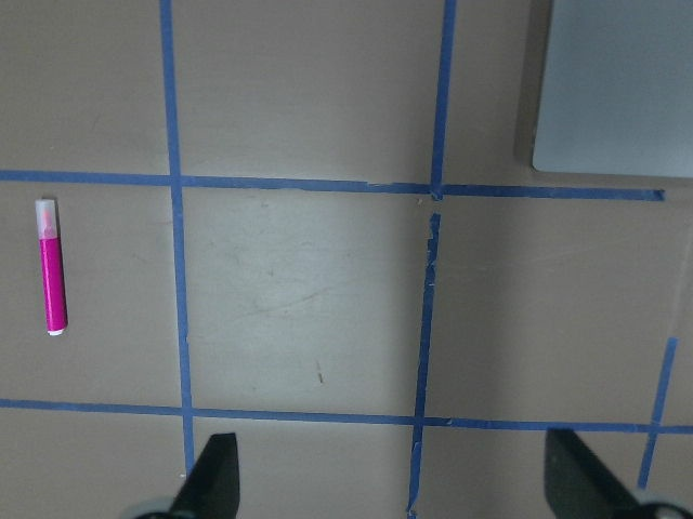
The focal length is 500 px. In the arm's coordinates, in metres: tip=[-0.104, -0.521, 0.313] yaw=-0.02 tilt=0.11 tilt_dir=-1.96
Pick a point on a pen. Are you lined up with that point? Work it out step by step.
Pen: pixel (50, 267)
Going straight down, the gripper lands at: (376, 251)
Offset right in the picture ≈ -0.307 m
Offset up in the picture ≈ -0.012 m
Picture right, in the arm's axes = (cos(yaw), sin(yaw)) = (cos(-0.02), sin(-0.02)) = (1.000, -0.020)
Picture up, in the arm's axes = (-sin(yaw), cos(yaw)) = (0.020, 1.000)
Move = offset right × picture right + offset up × picture up = -0.307 × (1.000, -0.020) + (-0.012) × (0.020, 1.000) = (-0.307, -0.006) m
Target = tip + move = (-0.104, -0.521) + (-0.307, -0.006) = (-0.411, -0.527) m
Distance to move = √((-0.307)² + (-0.006)²) = 0.307 m
Lined up (within 0.02 m)? 0.307 ≥ 0.02, so no
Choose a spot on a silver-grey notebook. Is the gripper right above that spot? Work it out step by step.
Silver-grey notebook: pixel (617, 88)
Going straight down, the gripper lands at: (376, 251)
Offset right in the picture ≈ 0.202 m
Offset up in the picture ≈ 0.141 m
Picture right, in the arm's axes = (cos(yaw), sin(yaw)) = (cos(-0.02), sin(-0.02)) = (1.000, -0.020)
Picture up, in the arm's axes = (-sin(yaw), cos(yaw)) = (0.020, 1.000)
Move = offset right × picture right + offset up × picture up = 0.202 × (1.000, -0.020) + 0.141 × (0.020, 1.000) = (0.205, 0.137) m
Target = tip + move = (-0.104, -0.521) + (0.205, 0.137) = (0.101, -0.384) m
Distance to move = √(0.205² + 0.137²) = 0.247 m
Lined up (within 0.02 m)? 0.247 ≥ 0.02, so no
